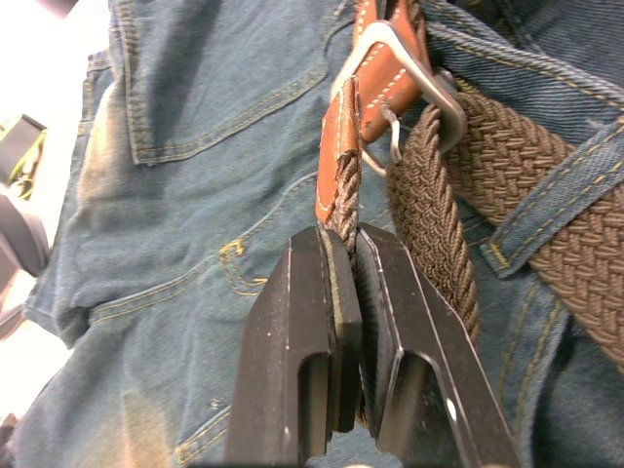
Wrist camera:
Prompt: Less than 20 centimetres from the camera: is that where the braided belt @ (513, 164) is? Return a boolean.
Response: true

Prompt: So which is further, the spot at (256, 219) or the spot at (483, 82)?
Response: spot at (256, 219)

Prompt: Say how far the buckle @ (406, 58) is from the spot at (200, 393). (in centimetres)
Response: 18.4

